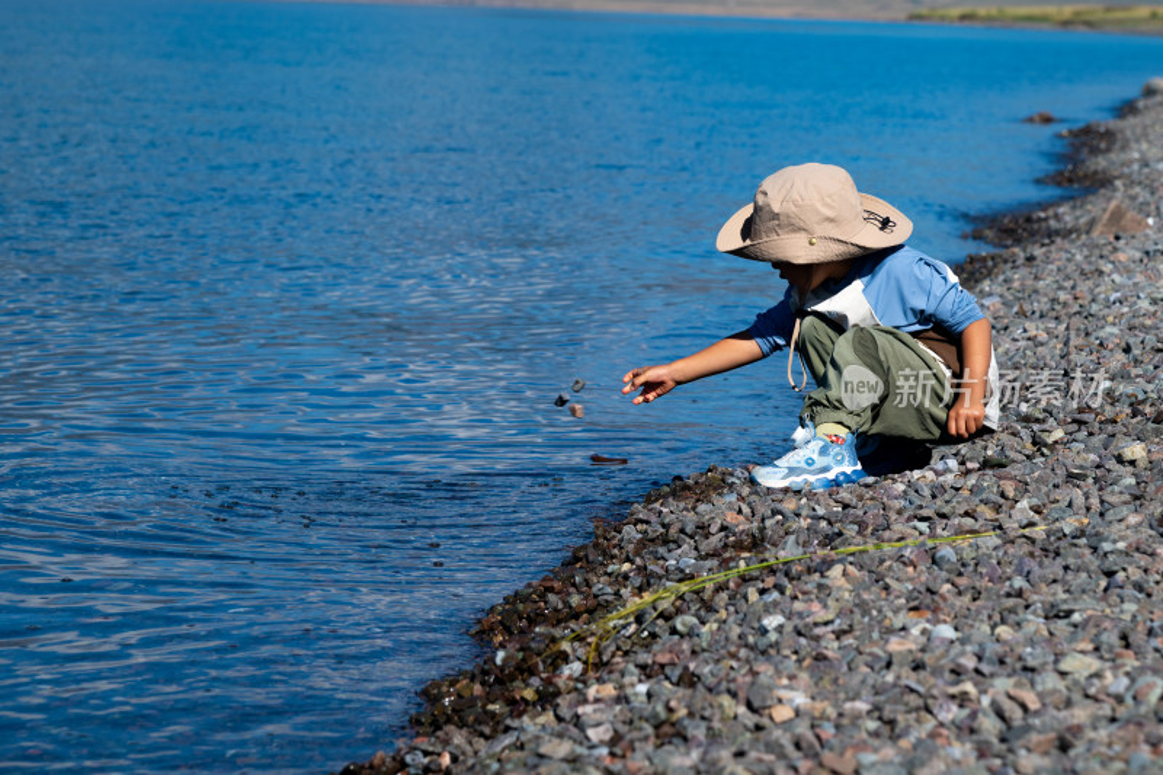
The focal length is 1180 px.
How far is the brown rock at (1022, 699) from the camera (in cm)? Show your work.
Edges: (1010, 687), (1039, 709)
Physical span ≈ 12.0 cm
Span in pixels = √((1039 − 1010)² + (709 − 687)²) = 36 px
Distance = focal length × physical span ÷ span in pixels = 1180 × 12.0 ÷ 36 = 393.3 cm
